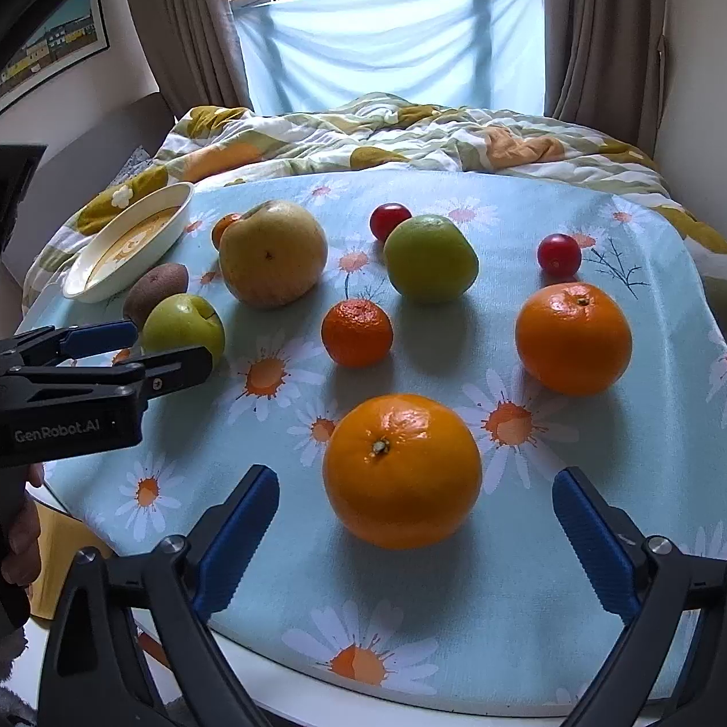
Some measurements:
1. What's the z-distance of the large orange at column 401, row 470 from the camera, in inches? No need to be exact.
4 inches
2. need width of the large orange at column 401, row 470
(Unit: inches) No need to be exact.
2 inches
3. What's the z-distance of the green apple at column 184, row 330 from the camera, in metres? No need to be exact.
0.16 metres
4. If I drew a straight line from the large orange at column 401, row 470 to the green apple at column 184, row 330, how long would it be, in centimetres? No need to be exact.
14 centimetres
